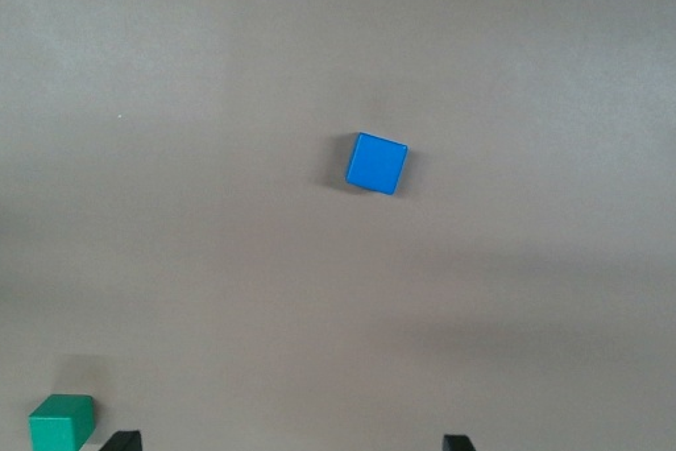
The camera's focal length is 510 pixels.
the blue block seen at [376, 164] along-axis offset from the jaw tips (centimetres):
34.7
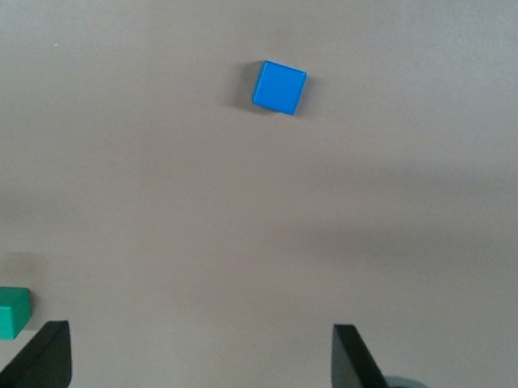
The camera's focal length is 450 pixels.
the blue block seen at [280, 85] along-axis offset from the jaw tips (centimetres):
34.8
